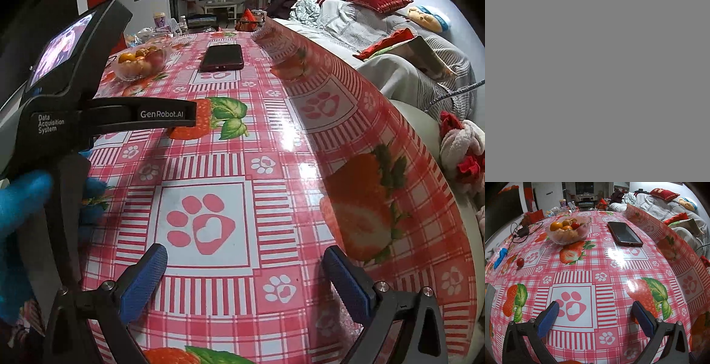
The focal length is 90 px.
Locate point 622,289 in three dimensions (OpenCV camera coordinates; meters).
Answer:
(0.040, 0.018, 0.125)

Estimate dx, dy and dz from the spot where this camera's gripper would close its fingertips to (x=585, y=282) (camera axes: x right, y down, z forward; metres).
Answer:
(-0.015, -0.027, 0.002)

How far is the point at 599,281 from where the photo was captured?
0.134 metres

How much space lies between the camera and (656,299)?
0.111 m

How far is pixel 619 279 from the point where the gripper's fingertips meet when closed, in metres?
0.051

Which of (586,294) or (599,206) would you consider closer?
(586,294)

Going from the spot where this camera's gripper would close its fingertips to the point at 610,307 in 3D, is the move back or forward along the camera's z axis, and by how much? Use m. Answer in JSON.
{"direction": "back", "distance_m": 0.020}

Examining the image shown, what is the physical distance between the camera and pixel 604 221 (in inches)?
11.76

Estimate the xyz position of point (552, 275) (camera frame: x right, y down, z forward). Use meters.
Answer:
(-0.078, -0.005, 0.143)

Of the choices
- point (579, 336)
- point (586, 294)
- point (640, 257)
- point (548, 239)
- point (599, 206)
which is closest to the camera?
point (579, 336)

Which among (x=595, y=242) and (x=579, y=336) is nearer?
(x=579, y=336)

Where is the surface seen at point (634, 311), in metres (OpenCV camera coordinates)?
(0.051, 0.044, 0.096)

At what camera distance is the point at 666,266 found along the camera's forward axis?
15.2 cm

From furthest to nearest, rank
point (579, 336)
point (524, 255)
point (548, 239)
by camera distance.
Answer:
point (548, 239) → point (524, 255) → point (579, 336)

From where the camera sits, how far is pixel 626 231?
222 mm

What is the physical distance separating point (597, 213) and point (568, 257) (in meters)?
0.404

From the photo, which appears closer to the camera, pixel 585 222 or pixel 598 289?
pixel 598 289

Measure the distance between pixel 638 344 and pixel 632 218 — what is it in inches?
18.46

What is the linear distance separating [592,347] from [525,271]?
20.0 cm

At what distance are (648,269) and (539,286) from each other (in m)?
0.208

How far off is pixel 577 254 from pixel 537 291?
10.7 centimetres

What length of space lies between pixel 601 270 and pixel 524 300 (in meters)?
0.152

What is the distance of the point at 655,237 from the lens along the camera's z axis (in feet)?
0.684

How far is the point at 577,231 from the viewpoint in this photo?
169 mm

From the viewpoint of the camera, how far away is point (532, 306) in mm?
107

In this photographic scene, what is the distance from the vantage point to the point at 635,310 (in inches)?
3.74

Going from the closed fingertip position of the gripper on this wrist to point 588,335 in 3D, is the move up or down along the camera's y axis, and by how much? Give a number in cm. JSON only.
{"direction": "down", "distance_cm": 3.6}
